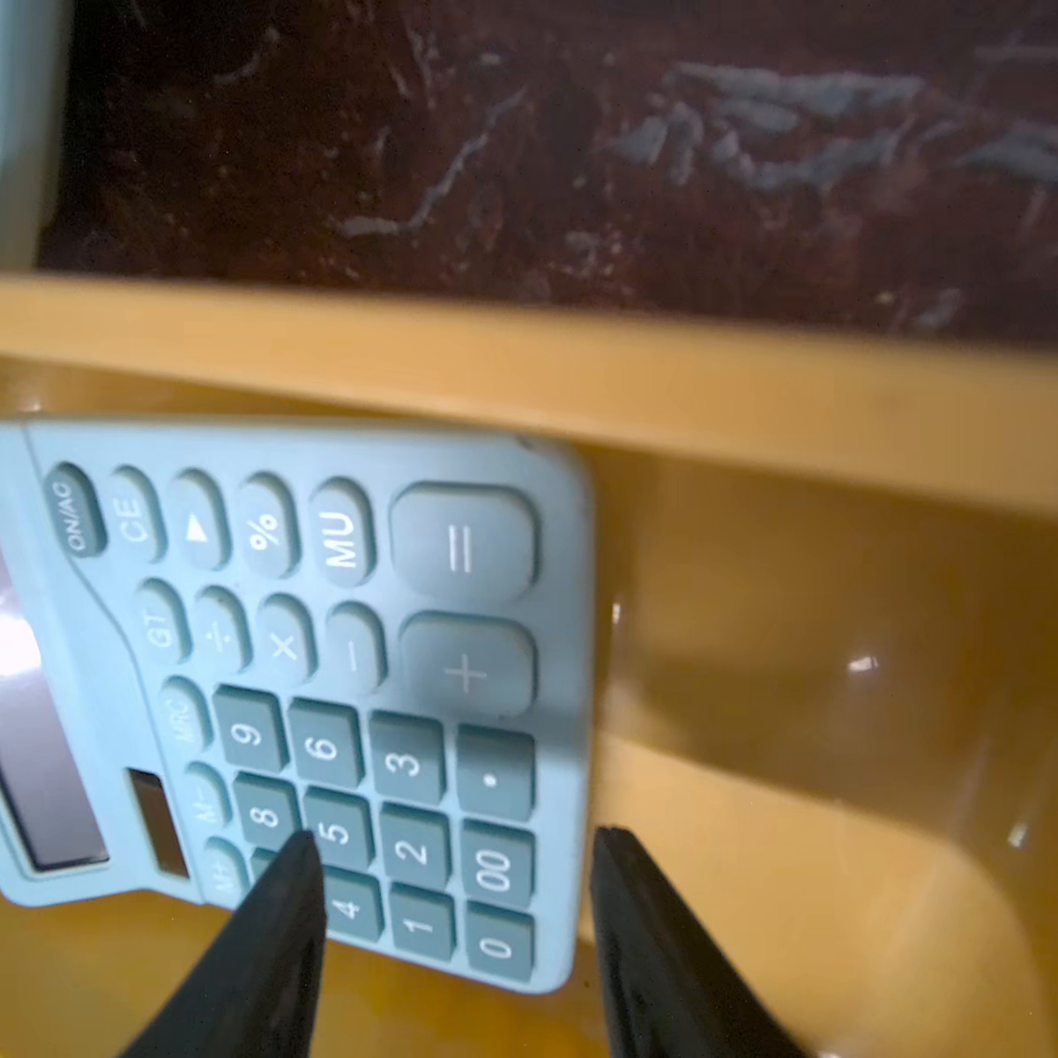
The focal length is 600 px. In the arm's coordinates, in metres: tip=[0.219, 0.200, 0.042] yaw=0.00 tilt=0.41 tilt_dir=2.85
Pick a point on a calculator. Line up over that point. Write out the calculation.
Calculator: at (217, 637)
Spot straight below the gripper: (491, 784)
Gap right in the image ≈ -0.053 m
Gap up in the image ≈ 0.022 m
Image right, in the arm's axes = (cos(yaw), sin(yaw)) = (cos(0.00), sin(0.00)) = (1.000, 0.000)
Image up, in the arm's axes = (-sin(yaw), cos(yaw)) = (0.000, 1.000)
Move = gap right × image right + gap up × image up = -0.053 × (1.000, 0.000) + 0.022 × (0.000, 1.000) = (-0.053, 0.022) m
Goal = tip + move = (0.219, 0.200) + (-0.053, 0.022) = (0.166, 0.222) m
Distance to move = √((-0.053)² + 0.022²) = 0.057 m
Lined up to begin with (within 0.02 m)? 0.057 ≥ 0.02, so no
